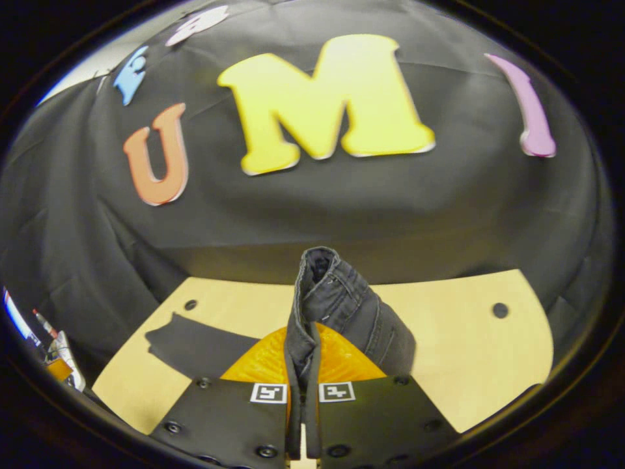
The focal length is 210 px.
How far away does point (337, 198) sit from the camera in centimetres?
39.8

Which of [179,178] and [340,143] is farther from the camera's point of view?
[179,178]

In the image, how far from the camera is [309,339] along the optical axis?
0.103m

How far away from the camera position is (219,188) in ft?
1.472

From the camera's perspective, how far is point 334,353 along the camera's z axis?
0.311 feet

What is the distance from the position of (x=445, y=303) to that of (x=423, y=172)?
0.330 m

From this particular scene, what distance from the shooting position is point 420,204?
1.193 ft

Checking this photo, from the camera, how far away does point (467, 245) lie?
1.265ft

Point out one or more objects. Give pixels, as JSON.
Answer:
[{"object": "tabletop", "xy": [469, 352]}, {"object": "jeans", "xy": [331, 306]}]

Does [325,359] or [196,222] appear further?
[196,222]

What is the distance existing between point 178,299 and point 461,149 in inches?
35.99

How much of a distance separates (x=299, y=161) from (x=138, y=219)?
642 mm

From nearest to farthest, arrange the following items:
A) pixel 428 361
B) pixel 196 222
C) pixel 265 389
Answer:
pixel 265 389
pixel 428 361
pixel 196 222

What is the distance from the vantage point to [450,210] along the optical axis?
354 mm

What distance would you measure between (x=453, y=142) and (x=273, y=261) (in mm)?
518

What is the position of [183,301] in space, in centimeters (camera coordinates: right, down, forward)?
(-42.9, 25.3, 57.1)

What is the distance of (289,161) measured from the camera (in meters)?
0.389

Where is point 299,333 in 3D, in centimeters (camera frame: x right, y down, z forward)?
(-0.7, 6.4, 10.7)
